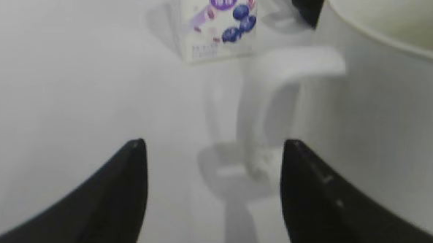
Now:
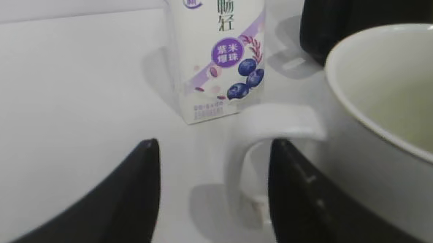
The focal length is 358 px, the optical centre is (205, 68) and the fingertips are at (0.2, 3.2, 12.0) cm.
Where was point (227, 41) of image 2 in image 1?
out of view
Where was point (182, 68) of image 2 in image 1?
[183, 8]
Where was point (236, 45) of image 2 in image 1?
out of view
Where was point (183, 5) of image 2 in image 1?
out of view
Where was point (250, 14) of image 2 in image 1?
out of view
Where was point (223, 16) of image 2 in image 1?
out of view
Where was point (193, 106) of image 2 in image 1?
[191, 46]
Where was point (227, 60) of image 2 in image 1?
[223, 4]
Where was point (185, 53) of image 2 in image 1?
out of view
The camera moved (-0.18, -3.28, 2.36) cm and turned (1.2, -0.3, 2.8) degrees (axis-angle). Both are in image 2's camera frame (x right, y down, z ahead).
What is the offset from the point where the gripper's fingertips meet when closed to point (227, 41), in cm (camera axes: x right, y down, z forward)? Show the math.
Same point in image 1: out of view, so can't triangulate
Depth ≈ 20.2 cm
Right of the camera = (x - centre x) · depth / focal length = (227 - 205) · 20.2 / 358 = 1.2 cm
Down from the camera = (y - centre y) · depth / focal length = (41 - 68) · 20.2 / 358 = -1.5 cm
From the fingertips = (right, down, depth) - fingertips = (1.2, -1.5, 20.2) - (0.2, 3.2, 12.0) = (1.0, -4.7, 8.2) cm
If I closed now, would that point be between the fingertips? no
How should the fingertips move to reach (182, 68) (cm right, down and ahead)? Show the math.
Same point in image 1: (183, 8)
Lens distortion: small
Without the rotation = (183, 8) rotated by (-1.2, 0.3, -2.8) degrees = (182, 17)
Disparity in y = 17 - 68 = -51 px
Pixels from centre = 17 - 68 = -51 px
Depth = (focal length · move down - pixels from centre · move ahead) / disparity = (358 · (-3.28) - (-51) · 2.36) / (-51) = (-1174.24 - (-120.36)) / (-51) = -1053.88 / (-51) = 20.7 cm
Right of the camera = (x - centre x) · depth / focal length = (182 - 205) · 20.7 / 358 = -1.3 cm
Down from the camera = (y - centre y) · depth / focal length = (68 - 68) · 20.7 / 358 = 0.0 cm
From the fingertips = (right, down, depth) - fingertips = (-1.3, 0.0, 20.7) - (0.2, 3.2, 12.0) = (-1.5, -3.2, 8.7) cm
If I closed now, would that point be between the fingertips? no
